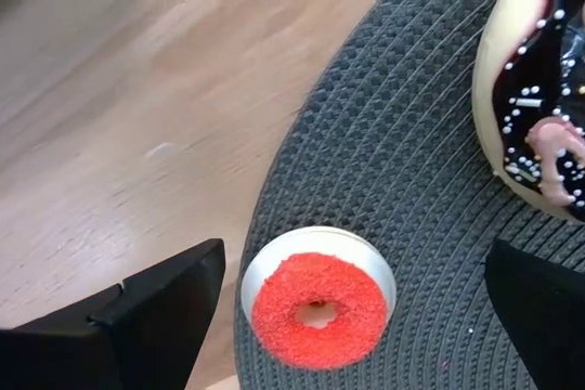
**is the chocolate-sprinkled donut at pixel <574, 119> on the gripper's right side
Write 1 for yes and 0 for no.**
1

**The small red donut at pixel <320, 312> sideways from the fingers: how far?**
left by 1.2 centimetres

